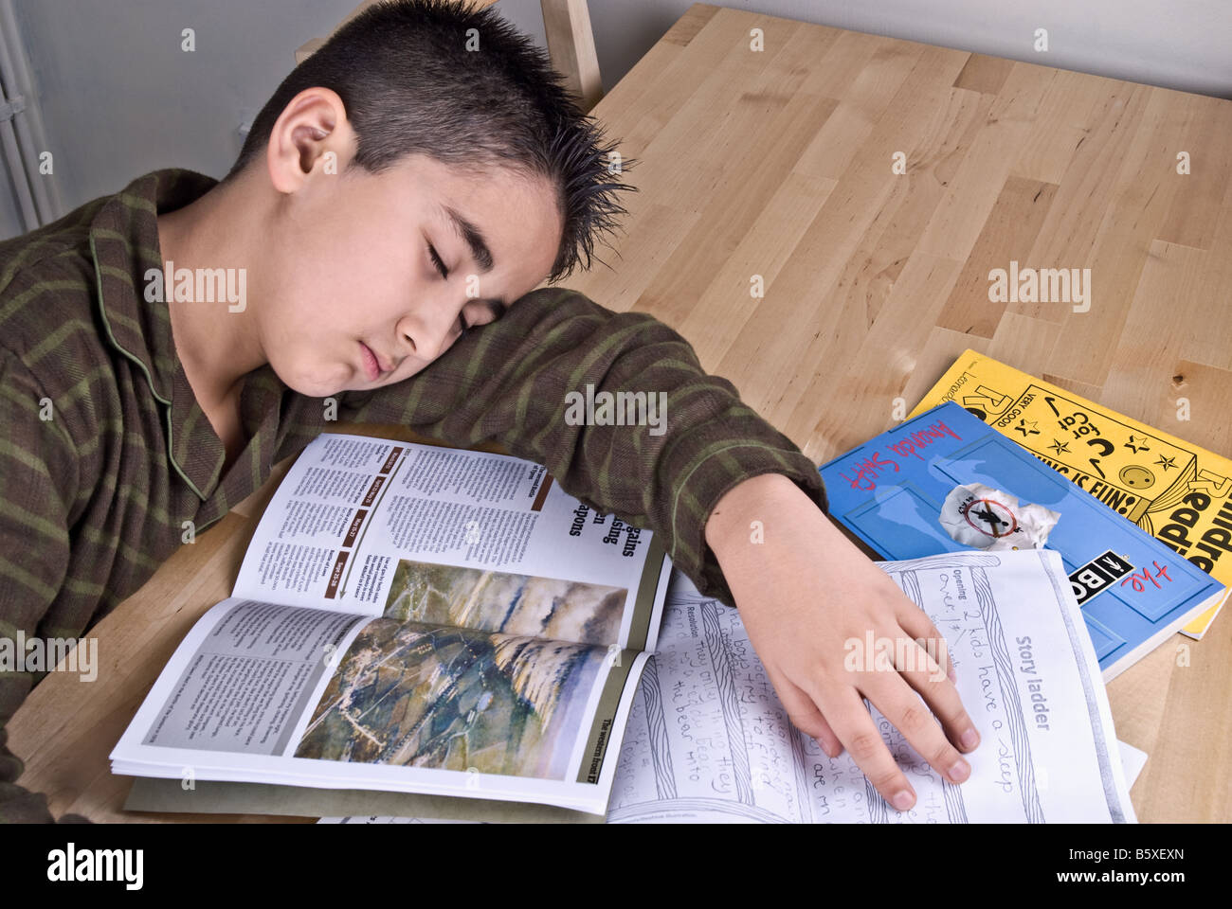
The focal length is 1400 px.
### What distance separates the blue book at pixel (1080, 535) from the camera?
Approx. 28.5 inches

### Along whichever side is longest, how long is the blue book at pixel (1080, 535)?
Approx. 7.9 inches

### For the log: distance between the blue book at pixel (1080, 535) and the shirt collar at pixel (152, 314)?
Approx. 19.2 inches

